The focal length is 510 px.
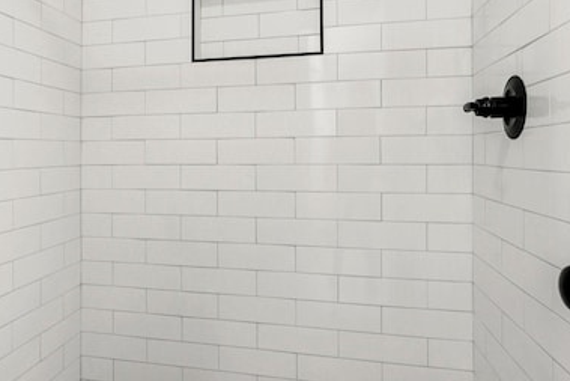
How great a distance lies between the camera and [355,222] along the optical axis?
195 centimetres

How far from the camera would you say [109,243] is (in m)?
2.08

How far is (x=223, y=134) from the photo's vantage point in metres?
1.98

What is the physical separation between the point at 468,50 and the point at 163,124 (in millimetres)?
1160

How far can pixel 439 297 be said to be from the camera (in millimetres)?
1933

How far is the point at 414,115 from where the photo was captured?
74.4 inches

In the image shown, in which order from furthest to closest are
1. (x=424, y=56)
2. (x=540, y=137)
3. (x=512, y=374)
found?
(x=424, y=56), (x=512, y=374), (x=540, y=137)

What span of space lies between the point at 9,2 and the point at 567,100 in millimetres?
1616

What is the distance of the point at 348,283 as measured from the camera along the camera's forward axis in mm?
1969

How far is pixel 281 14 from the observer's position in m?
2.01

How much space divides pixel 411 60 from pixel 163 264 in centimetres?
123

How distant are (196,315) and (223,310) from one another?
0.11 metres

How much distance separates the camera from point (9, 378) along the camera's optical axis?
1652 mm

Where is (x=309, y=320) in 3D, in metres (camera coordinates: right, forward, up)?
(0.08, 2.00, -0.48)

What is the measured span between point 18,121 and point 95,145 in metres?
0.44

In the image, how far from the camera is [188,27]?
1970 millimetres

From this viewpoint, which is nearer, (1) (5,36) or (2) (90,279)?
(1) (5,36)

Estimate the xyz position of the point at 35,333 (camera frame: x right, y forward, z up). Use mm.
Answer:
(-904, 1784, -519)

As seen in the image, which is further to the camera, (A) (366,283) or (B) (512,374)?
(A) (366,283)

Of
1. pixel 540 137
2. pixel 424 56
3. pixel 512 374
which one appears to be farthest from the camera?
pixel 424 56

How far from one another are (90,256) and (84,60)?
833mm

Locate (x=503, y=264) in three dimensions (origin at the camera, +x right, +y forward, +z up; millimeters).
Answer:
(607, 1575, -203)
